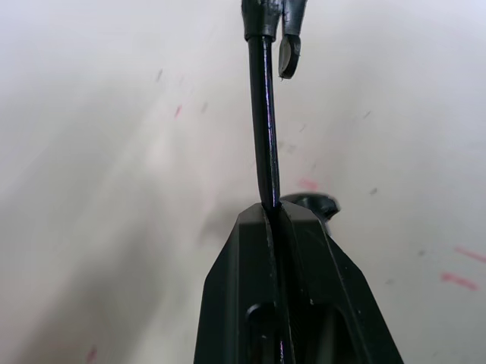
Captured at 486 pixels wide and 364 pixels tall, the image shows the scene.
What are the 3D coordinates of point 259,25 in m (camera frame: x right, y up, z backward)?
(0.005, 0.043, -0.083)

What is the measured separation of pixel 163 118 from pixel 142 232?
0.075 metres

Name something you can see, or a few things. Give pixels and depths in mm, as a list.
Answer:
- hose (263, 122): 88 mm

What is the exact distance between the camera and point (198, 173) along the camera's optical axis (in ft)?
0.569

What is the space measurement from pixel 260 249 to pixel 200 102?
150 millimetres

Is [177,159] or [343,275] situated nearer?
[343,275]

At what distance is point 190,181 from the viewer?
0.560ft

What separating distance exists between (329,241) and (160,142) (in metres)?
0.136

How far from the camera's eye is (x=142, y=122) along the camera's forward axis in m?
0.186

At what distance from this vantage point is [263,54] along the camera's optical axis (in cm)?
8.5

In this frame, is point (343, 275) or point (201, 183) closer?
point (343, 275)

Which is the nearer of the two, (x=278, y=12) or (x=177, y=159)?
(x=278, y=12)

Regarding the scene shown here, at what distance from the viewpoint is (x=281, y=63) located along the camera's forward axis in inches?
3.51

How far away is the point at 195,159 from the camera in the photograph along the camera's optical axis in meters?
0.177

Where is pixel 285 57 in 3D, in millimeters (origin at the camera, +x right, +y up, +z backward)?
(12, 35, -86)

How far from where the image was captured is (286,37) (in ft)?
0.278

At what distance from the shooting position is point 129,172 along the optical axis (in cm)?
16.9

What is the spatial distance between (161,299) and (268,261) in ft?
0.313
